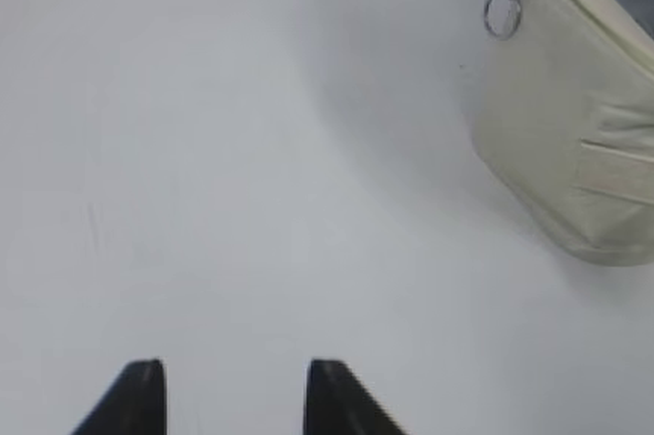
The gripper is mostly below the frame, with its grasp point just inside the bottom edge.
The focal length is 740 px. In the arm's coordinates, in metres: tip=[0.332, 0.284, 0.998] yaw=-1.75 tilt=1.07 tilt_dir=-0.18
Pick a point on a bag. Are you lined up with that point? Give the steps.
Bag: pixel (589, 122)
Going straight down, the gripper lands: below the picture
Error right in the picture ≈ 0.181 m
Error up in the picture ≈ 0.225 m
Picture right, in the arm's axes = (cos(yaw), sin(yaw)) = (cos(-1.75), sin(-1.75)) = (-0.178, -0.984)
Picture up, in the arm's axes = (-sin(yaw), cos(yaw)) = (0.984, -0.178)
Move = error right × picture right + error up × picture up = 0.181 × (-0.178, -0.984) + 0.225 × (0.984, -0.178) = (0.189, -0.218) m
Goal = tip + move = (0.332, 0.284) + (0.189, -0.218) = (0.521, 0.066) m
Length of the move = √(0.189² + (-0.218)²) = 0.289 m
Lined up (within 0.02 m)? 0.289 ≥ 0.02, so no
